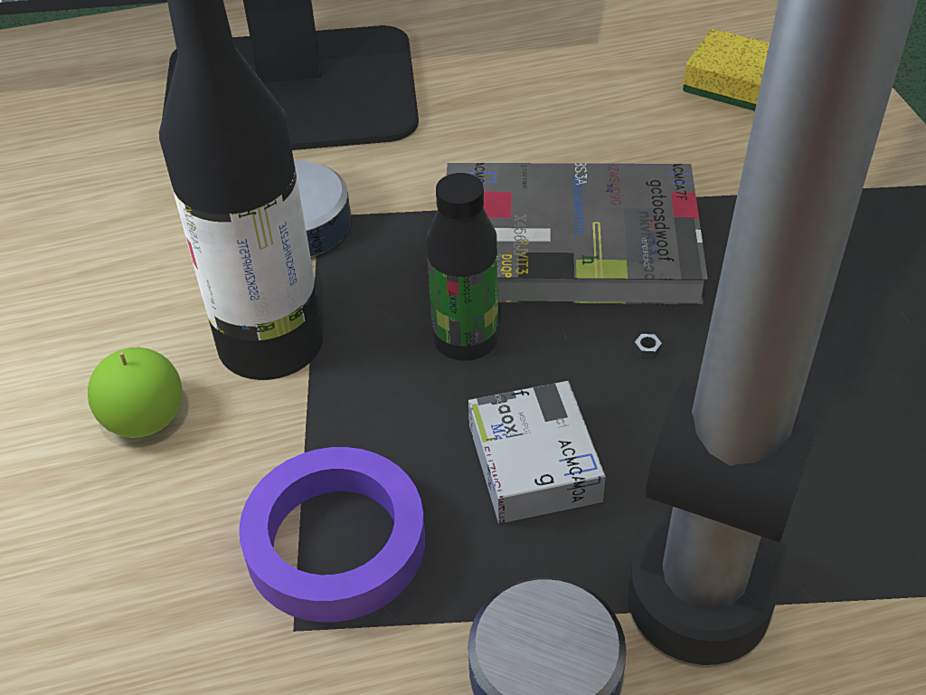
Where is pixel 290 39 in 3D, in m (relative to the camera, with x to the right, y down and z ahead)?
(-0.149, -0.266, 0.999)

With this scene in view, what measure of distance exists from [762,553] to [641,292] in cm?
24.1

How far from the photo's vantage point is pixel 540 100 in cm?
101.4

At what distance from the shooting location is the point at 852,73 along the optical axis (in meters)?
0.411

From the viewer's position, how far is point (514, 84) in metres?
1.031

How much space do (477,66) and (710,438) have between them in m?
0.601

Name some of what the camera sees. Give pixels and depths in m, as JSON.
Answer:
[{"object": "nut", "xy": [648, 341], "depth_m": 0.809}]

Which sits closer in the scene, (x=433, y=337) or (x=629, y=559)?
(x=629, y=559)

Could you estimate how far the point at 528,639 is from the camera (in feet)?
2.040

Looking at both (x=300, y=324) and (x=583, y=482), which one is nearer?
(x=583, y=482)

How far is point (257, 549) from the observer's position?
67.8 centimetres

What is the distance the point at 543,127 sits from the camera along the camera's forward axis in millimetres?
988

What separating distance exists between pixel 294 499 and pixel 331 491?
25 millimetres

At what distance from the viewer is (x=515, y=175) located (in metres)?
0.903

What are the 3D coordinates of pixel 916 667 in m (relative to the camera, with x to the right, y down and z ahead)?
(0.252, 0.177, 0.642)

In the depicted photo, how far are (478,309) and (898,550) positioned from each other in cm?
30.1

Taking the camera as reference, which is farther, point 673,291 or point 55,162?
point 55,162

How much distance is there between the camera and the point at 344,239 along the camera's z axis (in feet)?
2.943
